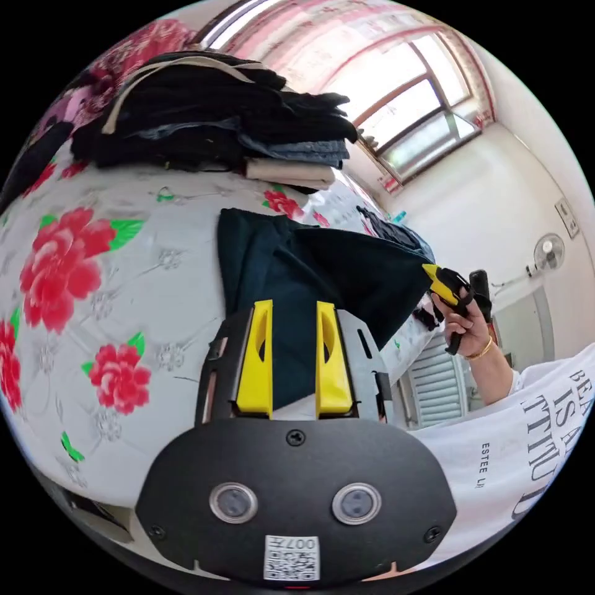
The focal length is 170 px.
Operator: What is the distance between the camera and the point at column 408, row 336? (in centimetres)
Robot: Estimated at 58.3 centimetres.
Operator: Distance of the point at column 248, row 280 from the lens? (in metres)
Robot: Estimated at 0.235 metres.
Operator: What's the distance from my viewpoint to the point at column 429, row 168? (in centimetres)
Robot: It's about 132.6 centimetres away.
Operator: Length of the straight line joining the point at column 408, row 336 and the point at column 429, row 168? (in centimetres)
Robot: My estimate is 216.2 centimetres.
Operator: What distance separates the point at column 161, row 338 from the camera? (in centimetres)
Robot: Around 15.4 centimetres.
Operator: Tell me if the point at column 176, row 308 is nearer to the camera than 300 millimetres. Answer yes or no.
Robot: Yes
